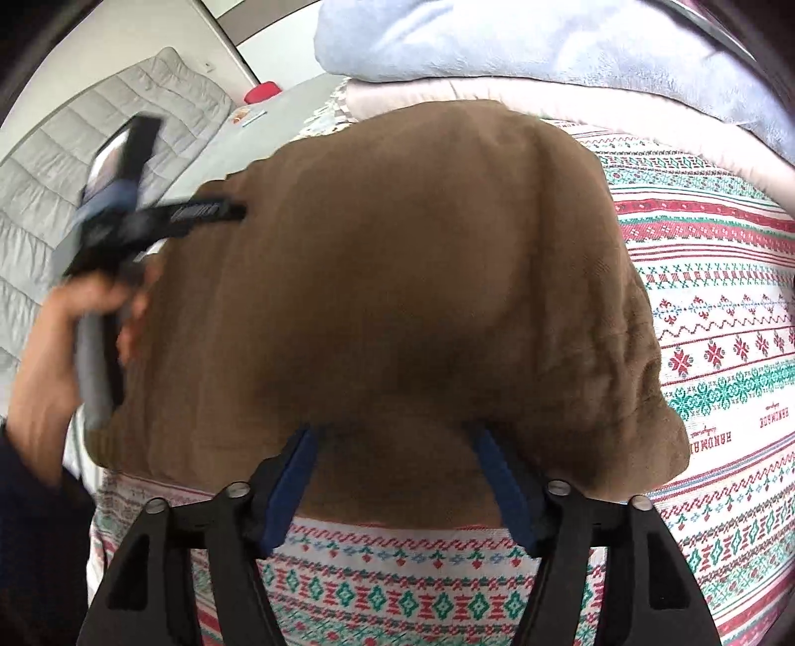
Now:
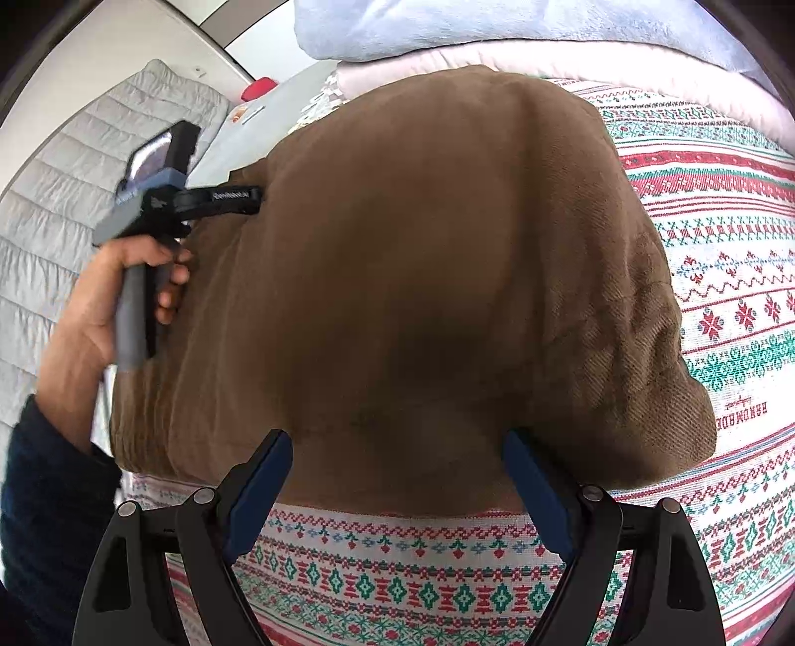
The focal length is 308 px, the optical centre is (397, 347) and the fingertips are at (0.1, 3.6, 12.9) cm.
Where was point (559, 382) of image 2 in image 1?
[552, 407]
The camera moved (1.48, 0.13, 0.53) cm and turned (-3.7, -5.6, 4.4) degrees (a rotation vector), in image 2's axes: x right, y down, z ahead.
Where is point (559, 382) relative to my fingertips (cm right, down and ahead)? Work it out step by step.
In image 1: (552, 407)
Lens distortion: too large to triangulate
Depth by eye: about 7.9 cm
Right of the camera: about 4.7 cm
Down from the camera: about 1.0 cm
From the fingertips = (right, down, depth) - fingertips = (4.7, 1.0, 7.9) - (0.1, 3.6, 12.9) = (4.6, -2.6, -5.0) cm
Is that point where the fingertips would close? no
